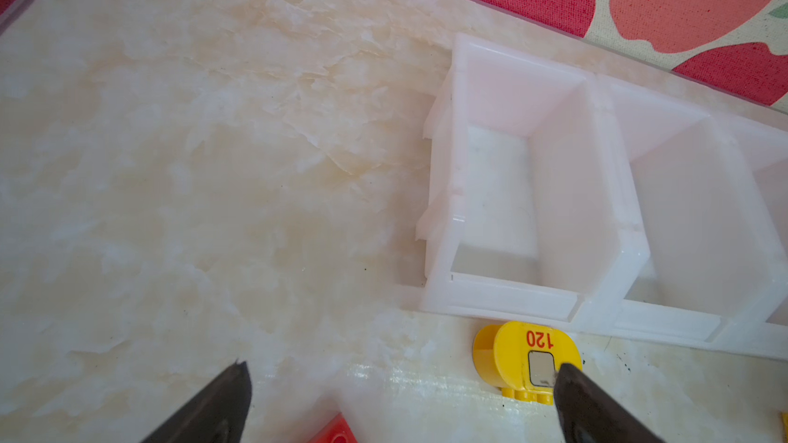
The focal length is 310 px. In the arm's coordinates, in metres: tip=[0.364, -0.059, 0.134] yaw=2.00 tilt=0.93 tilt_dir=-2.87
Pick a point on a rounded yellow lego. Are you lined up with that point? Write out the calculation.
Rounded yellow lego: at (521, 352)
Where the gripper would land if it went straight down: (356, 370)
Offset right in the picture ≈ 0.101 m
Offset up in the picture ≈ 0.010 m
Picture right, in the arm's axes = (cos(yaw), sin(yaw)) = (cos(2.00), sin(2.00)) = (-0.416, 0.909)
Picture up, in the arm's axes = (-sin(yaw), cos(yaw)) = (-0.909, -0.416)
Move = offset right × picture right + offset up × picture up = 0.101 × (-0.416, 0.909) + 0.010 × (-0.909, -0.416) = (-0.051, 0.088) m
Goal = tip + move = (0.364, -0.059) + (-0.051, 0.088) = (0.313, 0.029) m
Distance to move = √((-0.051)² + 0.088²) = 0.102 m
Lined up (within 0.02 m)? 0.102 ≥ 0.02, so no
